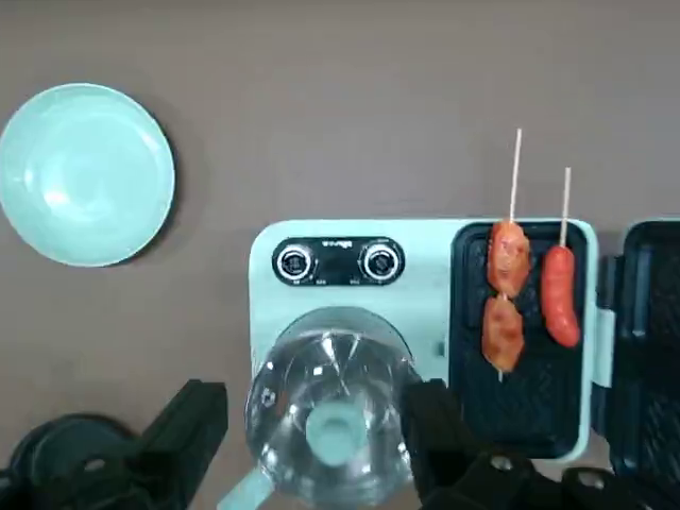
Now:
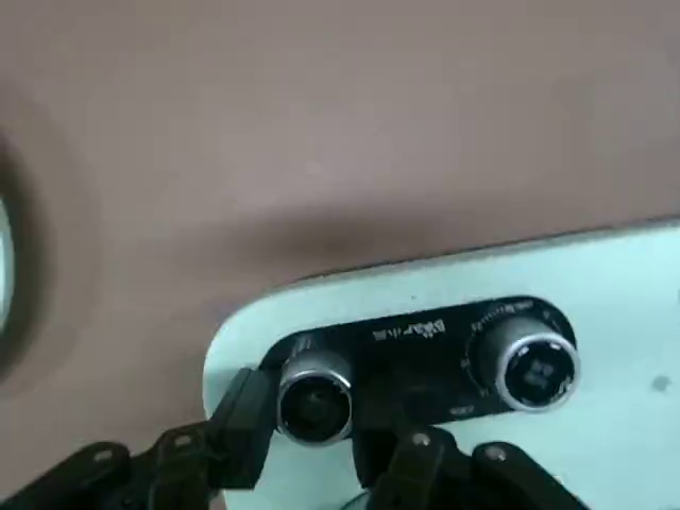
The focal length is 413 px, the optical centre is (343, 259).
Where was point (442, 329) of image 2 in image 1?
[350, 245]
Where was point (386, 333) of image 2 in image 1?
[327, 243]
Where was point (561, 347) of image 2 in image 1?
[390, 254]
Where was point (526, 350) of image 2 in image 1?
[378, 253]
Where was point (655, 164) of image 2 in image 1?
[470, 195]
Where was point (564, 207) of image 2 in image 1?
[425, 209]
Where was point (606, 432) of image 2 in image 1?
[414, 301]
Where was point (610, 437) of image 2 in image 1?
[416, 303]
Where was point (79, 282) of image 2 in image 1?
[196, 211]
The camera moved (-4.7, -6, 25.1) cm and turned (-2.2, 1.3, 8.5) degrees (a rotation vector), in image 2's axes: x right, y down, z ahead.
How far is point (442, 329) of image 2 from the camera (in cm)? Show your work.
Same point in image 1: (350, 245)
Lens distortion: small
With the camera's turn undone = (350, 245) rotated by (2.2, -1.3, -8.5) degrees = (337, 229)
Shift in x = 337 - 442 = -105 px
Pixels from centre = 337 - 343 = -6 px
Depth = (focal length * move right - pixels from centre * move ahead) / shift = (413 * (-4.7) - (-6) * 25.1) / (-105) = (-1941.1 - (-150.6)) / (-105) = -1790.5 / (-105) = 17.1 cm
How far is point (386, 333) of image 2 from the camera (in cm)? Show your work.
Same point in image 1: (327, 243)
Lens distortion: small
With the camera's turn undone = (327, 243) rotated by (2.2, -1.3, -8.5) degrees = (314, 230)
Shift in y = 230 - 333 = -103 px
Pixels from centre = 230 - 259 = -29 px
Depth = (focal length * move down - pixels from centre * move ahead) / shift = (413 * (-6) - (-29) * 25.1) / (-103) = (-2478 - (-727.9)) / (-103) = -1750.1 / (-103) = 17.0 cm
